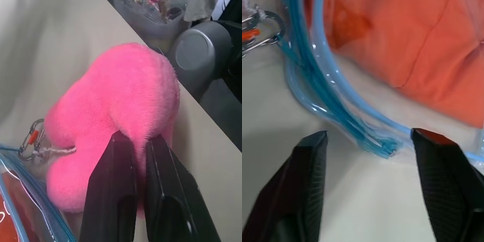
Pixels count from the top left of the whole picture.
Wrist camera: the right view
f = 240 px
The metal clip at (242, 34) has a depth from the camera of 4 in.
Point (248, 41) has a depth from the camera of 4 in.
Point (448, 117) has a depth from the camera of 7 in.
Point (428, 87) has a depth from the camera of 6 in.
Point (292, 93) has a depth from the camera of 5 in.
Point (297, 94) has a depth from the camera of 5 in.
